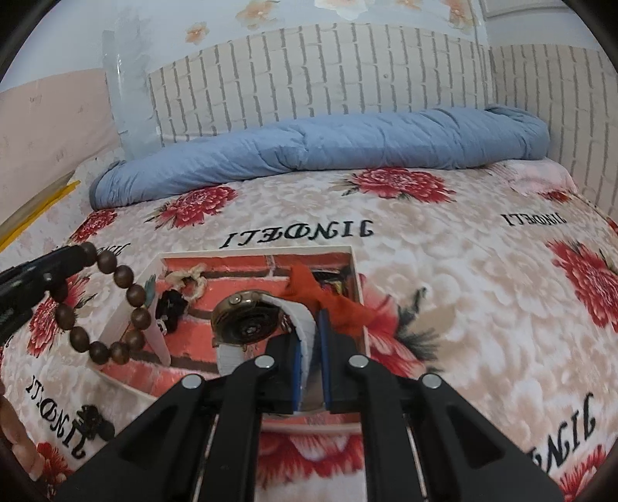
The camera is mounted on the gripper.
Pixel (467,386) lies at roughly 0.169 m from the camera.
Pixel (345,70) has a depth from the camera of 0.833 m.
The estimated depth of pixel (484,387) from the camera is 0.161 m.
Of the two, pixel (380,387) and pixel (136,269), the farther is pixel (136,269).
